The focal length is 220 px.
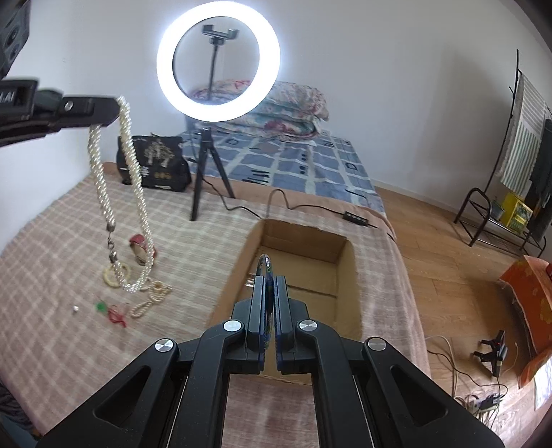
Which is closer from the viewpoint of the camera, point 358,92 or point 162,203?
point 162,203

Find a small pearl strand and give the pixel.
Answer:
(147, 305)

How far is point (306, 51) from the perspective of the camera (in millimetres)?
1163

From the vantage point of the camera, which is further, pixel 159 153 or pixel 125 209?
pixel 159 153

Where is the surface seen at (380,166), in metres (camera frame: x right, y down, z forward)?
(0.805, -0.441, 1.533)

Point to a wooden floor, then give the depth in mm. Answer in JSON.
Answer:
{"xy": [446, 274], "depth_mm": 886}

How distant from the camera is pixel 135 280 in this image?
11.82 inches

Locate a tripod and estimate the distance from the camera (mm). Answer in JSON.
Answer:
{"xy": [205, 144], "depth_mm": 429}

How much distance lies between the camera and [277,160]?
34.06 inches

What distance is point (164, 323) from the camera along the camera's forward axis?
25.6cm

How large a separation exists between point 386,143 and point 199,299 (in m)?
1.628

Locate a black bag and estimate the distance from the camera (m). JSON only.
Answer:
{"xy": [156, 163], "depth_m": 0.502}

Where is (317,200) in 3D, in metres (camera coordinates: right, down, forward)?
(0.113, -0.064, 0.593)

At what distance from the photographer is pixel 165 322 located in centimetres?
25.7

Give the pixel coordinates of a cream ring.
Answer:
(111, 276)

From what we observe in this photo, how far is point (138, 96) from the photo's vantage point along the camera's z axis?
2.157 ft

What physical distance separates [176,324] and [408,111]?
1.758 m

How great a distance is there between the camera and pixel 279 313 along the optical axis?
0.282 ft

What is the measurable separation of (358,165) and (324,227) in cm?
65.6

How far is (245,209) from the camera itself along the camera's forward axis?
51.0 centimetres

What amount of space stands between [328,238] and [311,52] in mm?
1437

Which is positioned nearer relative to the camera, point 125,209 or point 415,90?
point 125,209

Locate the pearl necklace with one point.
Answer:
(135, 173)
